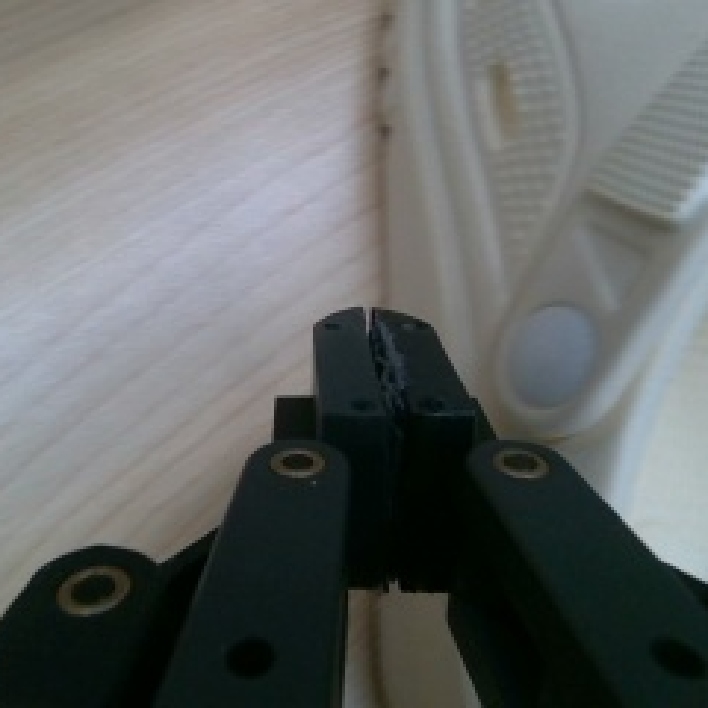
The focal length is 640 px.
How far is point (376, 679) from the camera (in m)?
0.123
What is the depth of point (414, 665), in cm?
10.5
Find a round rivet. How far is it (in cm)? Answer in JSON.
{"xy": [553, 355], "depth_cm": 9.5}
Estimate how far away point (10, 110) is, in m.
0.135
